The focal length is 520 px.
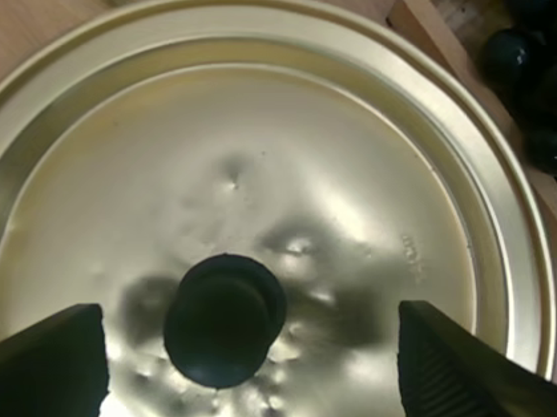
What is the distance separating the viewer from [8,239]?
0.146m

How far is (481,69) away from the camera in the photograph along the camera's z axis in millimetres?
178

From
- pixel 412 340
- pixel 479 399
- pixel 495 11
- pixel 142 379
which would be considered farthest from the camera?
pixel 495 11

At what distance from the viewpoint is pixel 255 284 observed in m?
0.123

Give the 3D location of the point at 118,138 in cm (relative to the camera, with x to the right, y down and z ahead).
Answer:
(-4.4, -1.9, 14.4)

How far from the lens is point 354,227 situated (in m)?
0.138

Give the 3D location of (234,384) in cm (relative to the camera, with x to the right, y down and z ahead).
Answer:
(-0.9, 3.8, 11.2)

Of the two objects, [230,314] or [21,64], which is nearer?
[230,314]

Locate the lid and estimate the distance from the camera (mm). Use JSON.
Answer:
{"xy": [310, 181], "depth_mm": 139}

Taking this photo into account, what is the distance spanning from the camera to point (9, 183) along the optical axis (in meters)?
0.144

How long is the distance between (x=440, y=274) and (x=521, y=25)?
0.094 meters

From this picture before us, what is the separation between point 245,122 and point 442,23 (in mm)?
94

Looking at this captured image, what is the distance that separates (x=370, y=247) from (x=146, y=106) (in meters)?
0.072

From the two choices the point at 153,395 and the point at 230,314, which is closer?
the point at 230,314

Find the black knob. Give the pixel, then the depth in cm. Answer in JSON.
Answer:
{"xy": [222, 320], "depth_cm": 11.1}

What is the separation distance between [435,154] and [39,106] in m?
0.107

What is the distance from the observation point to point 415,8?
18.6 cm

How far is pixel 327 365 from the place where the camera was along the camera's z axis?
0.137 metres

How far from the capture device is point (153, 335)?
5.37 inches
